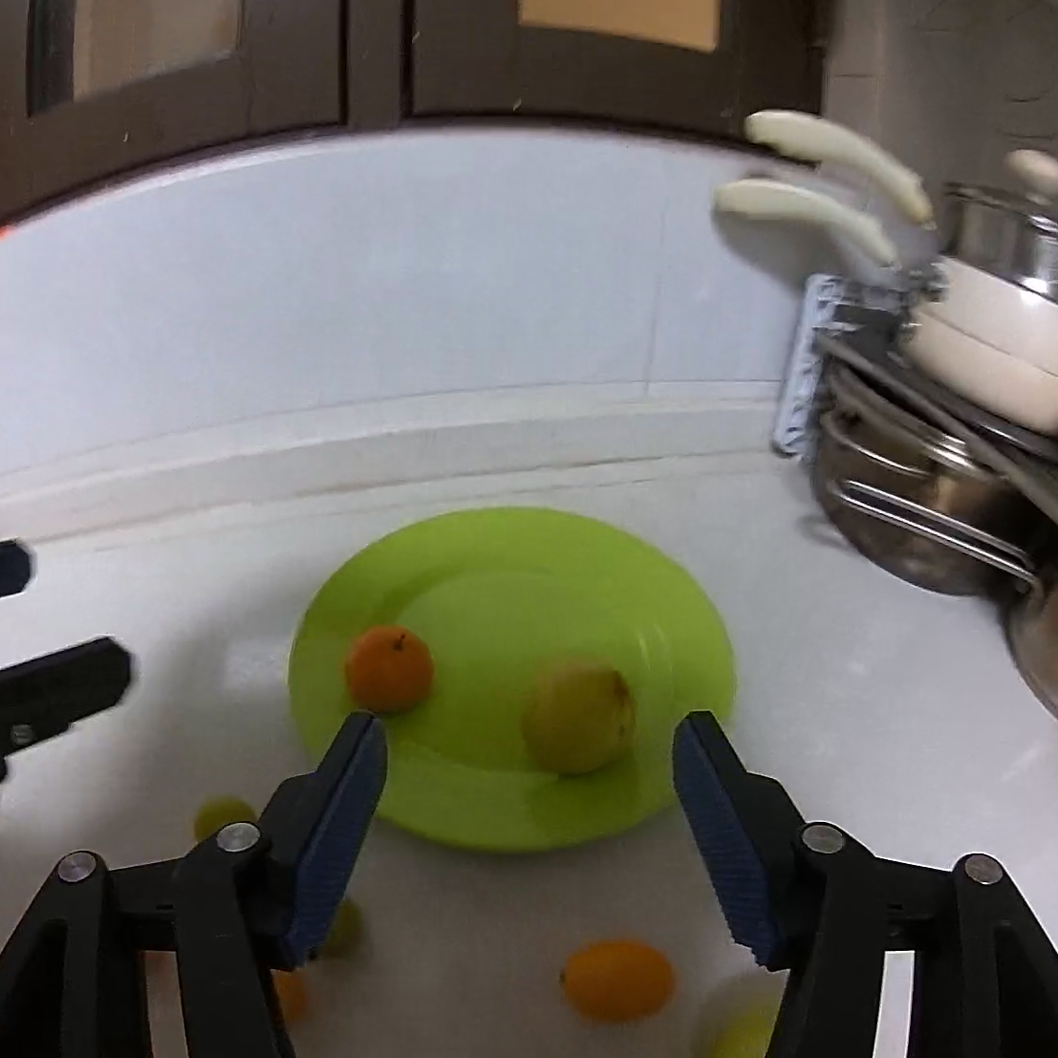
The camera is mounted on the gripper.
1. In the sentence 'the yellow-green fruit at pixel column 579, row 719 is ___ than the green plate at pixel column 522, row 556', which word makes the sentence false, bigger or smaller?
bigger
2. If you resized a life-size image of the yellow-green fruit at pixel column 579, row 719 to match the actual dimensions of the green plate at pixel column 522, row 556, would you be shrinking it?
no
